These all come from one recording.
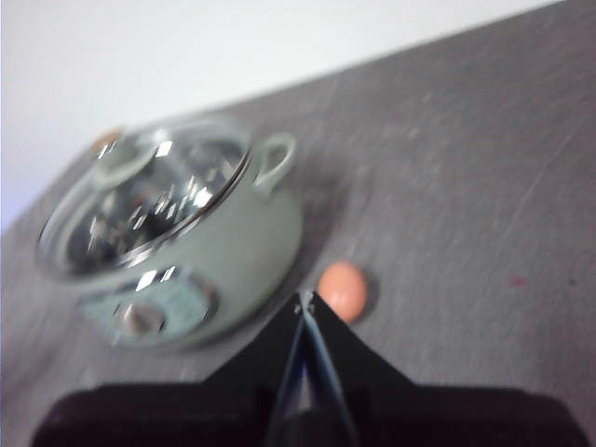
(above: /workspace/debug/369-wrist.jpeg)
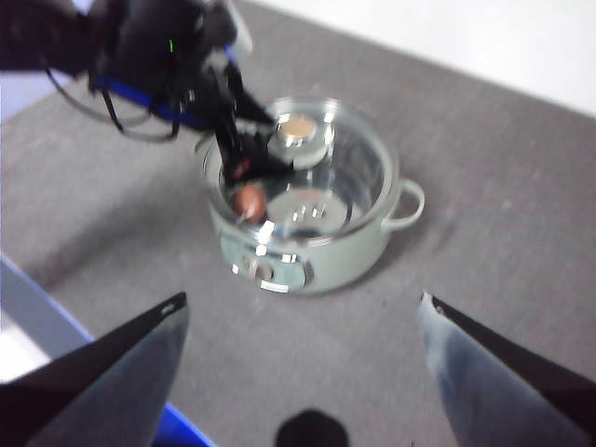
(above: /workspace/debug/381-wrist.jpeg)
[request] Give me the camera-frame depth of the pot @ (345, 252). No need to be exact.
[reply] 0.47 m
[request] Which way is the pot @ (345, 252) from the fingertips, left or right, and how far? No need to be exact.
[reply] 0.05 m to the right
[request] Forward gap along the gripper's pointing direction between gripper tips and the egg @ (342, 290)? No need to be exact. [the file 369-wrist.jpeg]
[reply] 0.20 m
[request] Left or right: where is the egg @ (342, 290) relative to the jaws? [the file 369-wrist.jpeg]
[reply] Right
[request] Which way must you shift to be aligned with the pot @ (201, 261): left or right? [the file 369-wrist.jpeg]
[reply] Left
